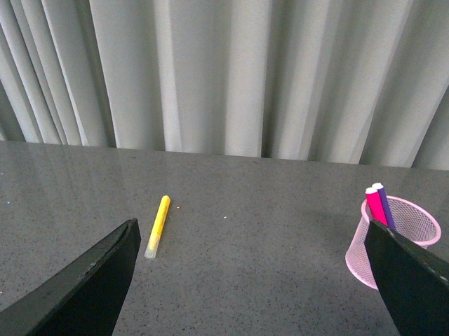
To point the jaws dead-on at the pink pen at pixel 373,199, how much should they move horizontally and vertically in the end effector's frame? Right by 16.8 cm, down by 12.3 cm.
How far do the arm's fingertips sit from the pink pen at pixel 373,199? About 28.3 cm.
